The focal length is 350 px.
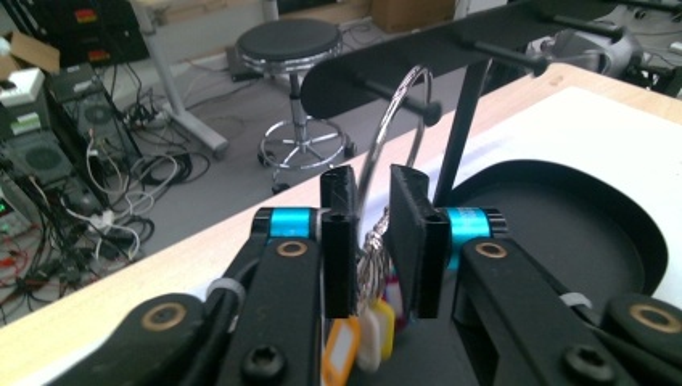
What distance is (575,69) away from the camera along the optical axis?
1.914 ft

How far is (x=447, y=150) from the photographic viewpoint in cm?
24.5

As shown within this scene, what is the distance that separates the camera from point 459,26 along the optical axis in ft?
0.531

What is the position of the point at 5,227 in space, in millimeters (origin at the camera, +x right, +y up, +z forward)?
(-1133, -117, 1171)

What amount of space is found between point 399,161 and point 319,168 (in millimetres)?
971

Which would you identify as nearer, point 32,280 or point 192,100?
point 32,280

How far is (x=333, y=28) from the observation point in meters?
1.051

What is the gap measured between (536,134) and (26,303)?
138.0cm

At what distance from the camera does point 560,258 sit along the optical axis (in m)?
0.294

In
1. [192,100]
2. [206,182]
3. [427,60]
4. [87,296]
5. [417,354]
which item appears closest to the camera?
[427,60]

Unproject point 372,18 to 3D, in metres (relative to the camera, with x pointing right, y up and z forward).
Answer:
(0.228, 1.283, 2.557)

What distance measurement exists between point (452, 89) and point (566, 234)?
166.0 cm

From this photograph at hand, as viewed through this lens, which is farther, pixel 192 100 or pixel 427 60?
pixel 192 100

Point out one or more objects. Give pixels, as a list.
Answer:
- silver ring [394,121]

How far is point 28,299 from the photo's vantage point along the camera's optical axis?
1.032 metres

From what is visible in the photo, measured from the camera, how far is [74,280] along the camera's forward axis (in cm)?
105.5

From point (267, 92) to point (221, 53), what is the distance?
2.093 ft

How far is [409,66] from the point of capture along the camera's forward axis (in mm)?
155
